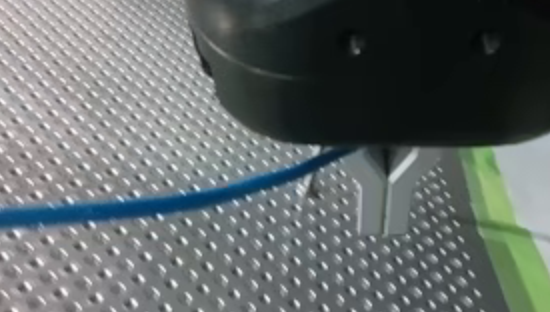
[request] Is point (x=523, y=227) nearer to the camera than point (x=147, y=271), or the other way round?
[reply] Point (x=147, y=271)
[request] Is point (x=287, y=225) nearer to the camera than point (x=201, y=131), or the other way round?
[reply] Point (x=287, y=225)
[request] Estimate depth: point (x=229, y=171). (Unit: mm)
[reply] About 501 millimetres
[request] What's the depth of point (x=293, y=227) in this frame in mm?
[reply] About 461 millimetres
